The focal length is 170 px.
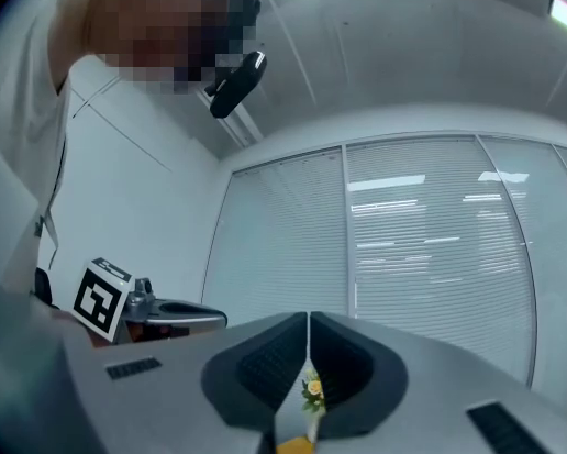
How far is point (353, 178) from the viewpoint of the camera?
1.009 meters

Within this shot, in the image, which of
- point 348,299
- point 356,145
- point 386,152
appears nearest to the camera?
point 348,299

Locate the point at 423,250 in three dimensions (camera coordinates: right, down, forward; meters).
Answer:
(0.707, 0.116, 0.666)

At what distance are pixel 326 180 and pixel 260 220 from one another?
0.543m

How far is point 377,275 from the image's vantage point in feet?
2.415

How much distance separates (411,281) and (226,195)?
151.8 centimetres

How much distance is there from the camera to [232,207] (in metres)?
1.382

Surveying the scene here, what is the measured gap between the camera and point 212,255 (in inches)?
49.83

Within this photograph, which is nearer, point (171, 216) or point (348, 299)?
point (348, 299)

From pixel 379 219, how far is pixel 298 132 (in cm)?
111.1

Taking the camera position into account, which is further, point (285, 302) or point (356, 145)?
point (356, 145)

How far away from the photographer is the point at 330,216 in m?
0.984

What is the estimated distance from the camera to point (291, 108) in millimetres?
1698

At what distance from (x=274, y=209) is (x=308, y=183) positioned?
1.013 ft

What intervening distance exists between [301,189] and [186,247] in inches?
42.19

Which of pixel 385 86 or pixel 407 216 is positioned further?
pixel 385 86

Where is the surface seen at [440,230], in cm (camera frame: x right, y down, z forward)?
(81.8, 1.4, 65.1)

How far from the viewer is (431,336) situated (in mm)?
500

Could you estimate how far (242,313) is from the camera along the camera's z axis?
3.185 feet

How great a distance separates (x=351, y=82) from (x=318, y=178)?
56.97 inches

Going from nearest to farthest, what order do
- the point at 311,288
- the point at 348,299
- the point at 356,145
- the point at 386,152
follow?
the point at 348,299
the point at 311,288
the point at 386,152
the point at 356,145

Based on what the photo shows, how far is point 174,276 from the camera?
3.921 ft

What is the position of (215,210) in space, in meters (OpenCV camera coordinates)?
(-0.607, -0.148, 1.457)
